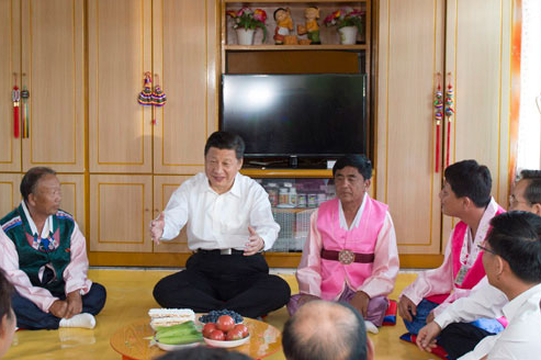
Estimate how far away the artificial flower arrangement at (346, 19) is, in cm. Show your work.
Endpoints: (323, 19), (364, 17)
True size ≈ 31.4 cm
Size in the image = √((364 − 323)² + (19 − 17)²) = 41 px
Focal length ≈ 880 px
Depth = focal length × true size / size in the image = 880 × 31.4 / 41 = 674.0 cm
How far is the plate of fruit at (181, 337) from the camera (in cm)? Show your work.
Endpoints: (154, 341), (201, 331)
True size ≈ 20.2 cm
Size in the image = √((201 − 154)² + (341 − 331)²) = 48 px
Depth = focal length × true size / size in the image = 880 × 20.2 / 48 = 370.3 cm
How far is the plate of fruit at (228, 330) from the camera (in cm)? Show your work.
Endpoints: (201, 331), (249, 331)
True size ≈ 19.7 cm
Size in the image = 249 − 201 = 48 px
Depth = focal length × true size / size in the image = 880 × 19.7 / 48 = 361.2 cm
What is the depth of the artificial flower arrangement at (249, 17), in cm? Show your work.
Endpoints: (226, 15), (267, 17)
True size ≈ 31.0 cm
Size in the image = √((267 − 226)² + (17 − 15)²) = 41 px
Depth = focal length × true size / size in the image = 880 × 31.0 / 41 = 665.4 cm
